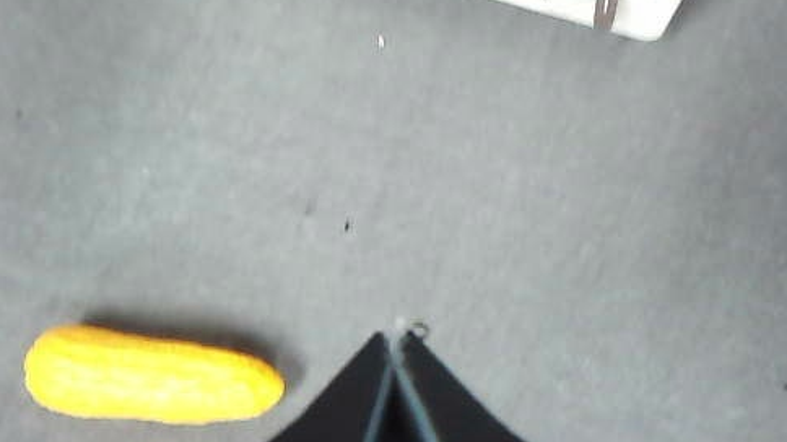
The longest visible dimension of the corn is 13.4 centimeters.
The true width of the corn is 4.1 centimeters.
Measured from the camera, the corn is 36.9 centimeters away.
